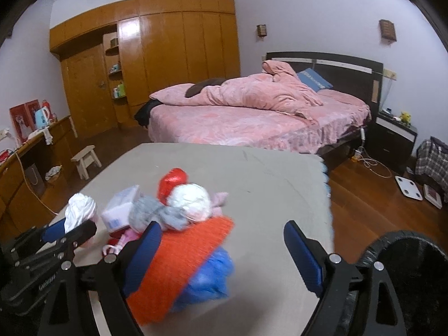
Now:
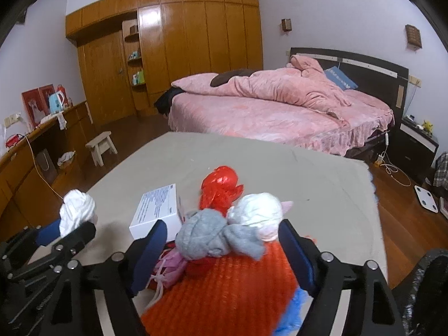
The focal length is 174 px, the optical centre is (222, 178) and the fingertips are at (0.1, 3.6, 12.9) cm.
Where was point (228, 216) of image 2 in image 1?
[167, 202]
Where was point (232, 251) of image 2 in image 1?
[165, 226]
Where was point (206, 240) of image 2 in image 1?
[145, 216]
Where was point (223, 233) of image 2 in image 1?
[158, 212]
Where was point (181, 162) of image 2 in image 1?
[147, 168]
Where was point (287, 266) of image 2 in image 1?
[207, 237]
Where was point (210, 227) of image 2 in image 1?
[148, 207]
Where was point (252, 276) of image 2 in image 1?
[179, 244]
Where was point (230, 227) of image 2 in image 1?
[164, 209]
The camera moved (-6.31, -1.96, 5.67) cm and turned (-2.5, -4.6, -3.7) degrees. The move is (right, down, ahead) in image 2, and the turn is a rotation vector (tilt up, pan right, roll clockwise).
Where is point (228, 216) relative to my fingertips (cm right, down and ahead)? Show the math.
Match in image 1: (167, 202)
Lens distortion: too large to triangulate
Depth by eye ≈ 17.0 cm
Right of the camera = (x - centre x) × depth / focal length = (228 - 222) × 17.0 / 174 = 0.6 cm
Down from the camera = (y - centre y) × depth / focal length = (216 - 178) × 17.0 / 174 = 3.7 cm
From the fingertips = (right, down, depth) - fingertips = (0.6, 3.7, 17.0) - (0.1, 3.6, 12.9) = (0.5, 0.1, 4.1) cm
Between the fingers? no
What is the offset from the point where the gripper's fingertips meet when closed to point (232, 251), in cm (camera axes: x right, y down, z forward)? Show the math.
Match in image 1: (165, 226)
Lens distortion: too large to triangulate
Depth by eye ≈ 14.9 cm
Right of the camera ≈ 0.9 cm
Down from the camera ≈ 6.7 cm
From the fingertips = (right, down, depth) - fingertips = (0.9, 6.7, 14.9) - (0.1, 3.6, 12.9) = (0.8, 3.1, 2.0) cm
Between the fingers? no
